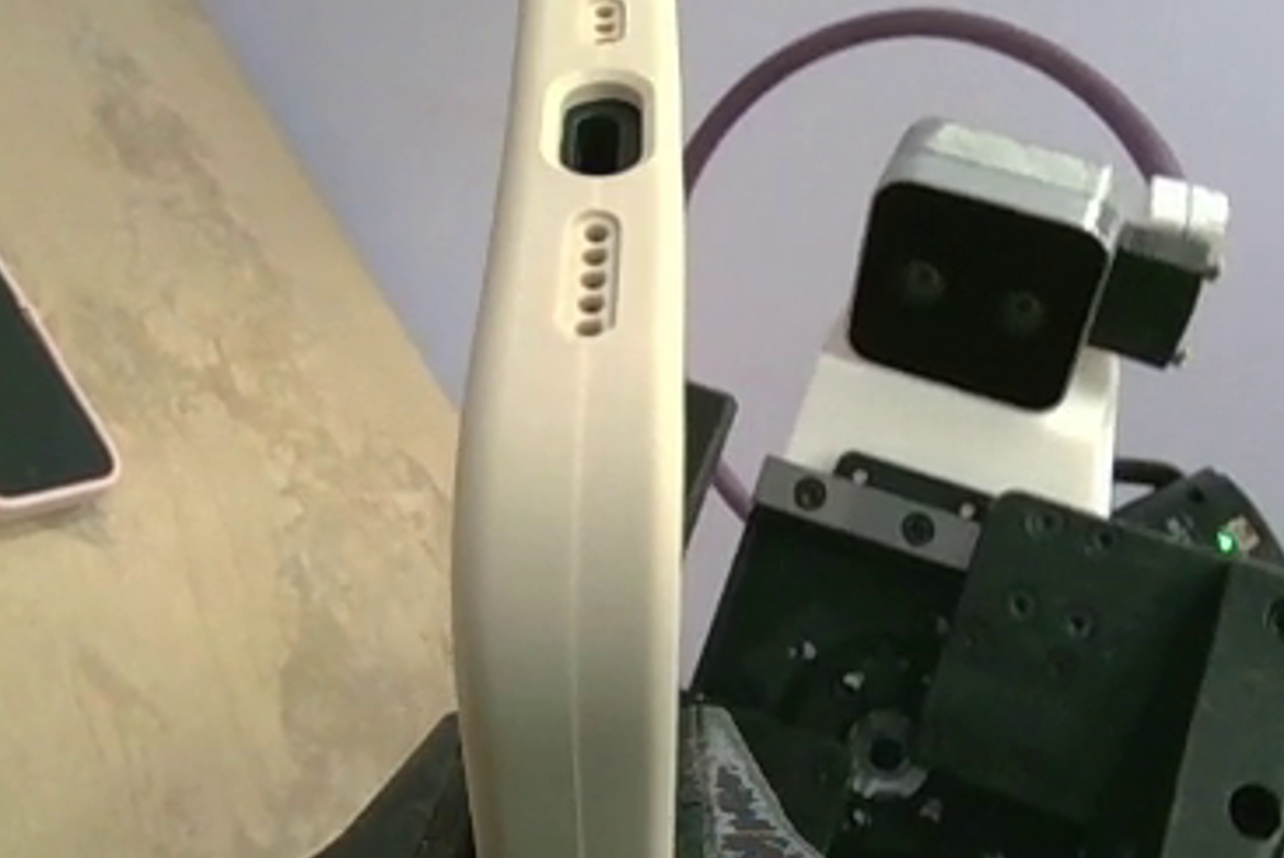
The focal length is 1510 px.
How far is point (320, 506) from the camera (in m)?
0.62
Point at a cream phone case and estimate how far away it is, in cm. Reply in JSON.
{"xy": [572, 372], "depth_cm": 8.5}
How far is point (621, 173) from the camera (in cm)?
10.0
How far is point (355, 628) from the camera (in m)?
0.59
